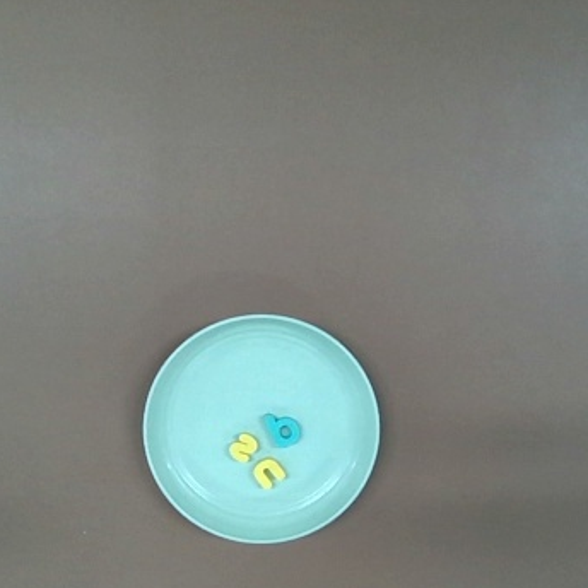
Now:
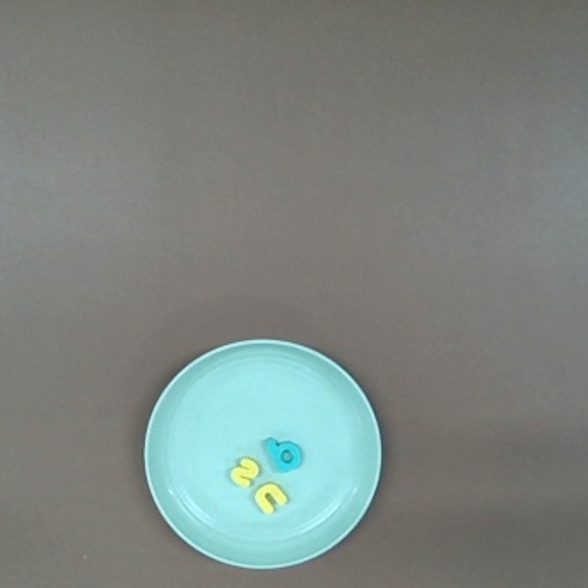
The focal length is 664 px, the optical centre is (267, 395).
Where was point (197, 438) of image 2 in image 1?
[195, 413]
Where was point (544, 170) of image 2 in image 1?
[544, 143]
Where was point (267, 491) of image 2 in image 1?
[266, 466]
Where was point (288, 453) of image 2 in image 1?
[286, 429]
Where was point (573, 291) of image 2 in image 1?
[572, 266]
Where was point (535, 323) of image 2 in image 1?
[534, 299]
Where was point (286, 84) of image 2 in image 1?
[284, 56]
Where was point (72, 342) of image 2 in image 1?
[70, 317]
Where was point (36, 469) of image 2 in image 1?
[35, 444]
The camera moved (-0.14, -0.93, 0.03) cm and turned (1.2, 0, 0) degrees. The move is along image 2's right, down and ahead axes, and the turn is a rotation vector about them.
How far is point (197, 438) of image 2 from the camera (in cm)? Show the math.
In image 1: (195, 413)
Lens distortion: small
Without the rotation = (195, 413) rotated by (-1.2, 0, 0) degrees = (195, 427)
Parallax in y = 427 - 438 = -11 px
Pixels from centre = 427 - 395 = 32 px
Depth = (focal length · move down - pixels from centre · move ahead) / parallax = (664 · (-0.93) - 32 · 0.03) / (-11) = (-617.52 - 0.96) / (-11) = -618.48 / (-11) = 56.2 cm
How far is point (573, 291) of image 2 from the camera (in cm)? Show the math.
In image 1: (572, 266)
Lens distortion: small
Without the rotation = (572, 266) rotated by (-1.2, 0, 0) degrees = (571, 280)
Parallax in y = 280 - 291 = -11 px
Pixels from centre = 280 - 395 = -115 px
Depth = (focal length · move down - pixels from centre · move ahead) / parallax = (664 · (-0.93) - (-115) · 0.03) / (-11) = (-617.52 - (-3.45)) / (-11) = -614.07 / (-11) = 55.8 cm
